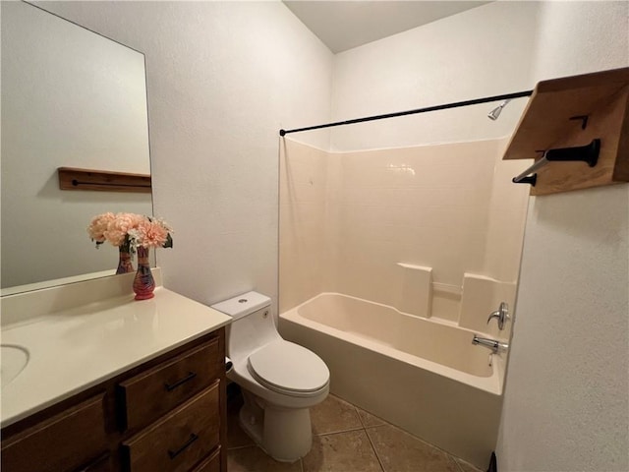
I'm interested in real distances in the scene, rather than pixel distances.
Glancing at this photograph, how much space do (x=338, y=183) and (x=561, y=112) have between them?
6.10ft

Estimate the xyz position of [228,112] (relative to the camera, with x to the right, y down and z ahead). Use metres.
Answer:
(-0.50, -0.71, 1.45)

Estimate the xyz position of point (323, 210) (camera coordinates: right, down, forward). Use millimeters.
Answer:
(89, -240, 2395)

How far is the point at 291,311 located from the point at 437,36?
2.36 meters

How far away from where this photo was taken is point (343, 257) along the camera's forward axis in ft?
7.97

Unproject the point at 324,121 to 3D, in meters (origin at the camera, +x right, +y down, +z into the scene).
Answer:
(0.10, -1.05, 2.30)

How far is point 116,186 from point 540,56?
2.09m

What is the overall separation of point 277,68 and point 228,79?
1.50 ft

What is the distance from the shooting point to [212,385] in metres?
0.90

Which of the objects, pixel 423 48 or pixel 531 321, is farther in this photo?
pixel 423 48

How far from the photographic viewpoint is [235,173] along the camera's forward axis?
152 centimetres

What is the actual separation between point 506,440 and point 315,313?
1.45m

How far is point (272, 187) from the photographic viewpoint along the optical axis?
5.88 ft

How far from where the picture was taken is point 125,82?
104 centimetres

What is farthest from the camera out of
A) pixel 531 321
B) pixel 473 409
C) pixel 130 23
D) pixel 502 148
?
pixel 502 148

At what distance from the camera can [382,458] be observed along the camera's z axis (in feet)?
4.44

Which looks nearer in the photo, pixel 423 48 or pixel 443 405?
pixel 443 405

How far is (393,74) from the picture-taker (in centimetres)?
203

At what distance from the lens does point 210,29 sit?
1.30 meters

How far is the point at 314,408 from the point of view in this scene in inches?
66.9

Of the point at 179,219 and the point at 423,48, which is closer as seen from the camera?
the point at 179,219

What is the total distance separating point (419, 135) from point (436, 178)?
0.38 meters

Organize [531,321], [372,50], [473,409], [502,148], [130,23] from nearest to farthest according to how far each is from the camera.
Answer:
[531,321] → [130,23] → [473,409] → [502,148] → [372,50]
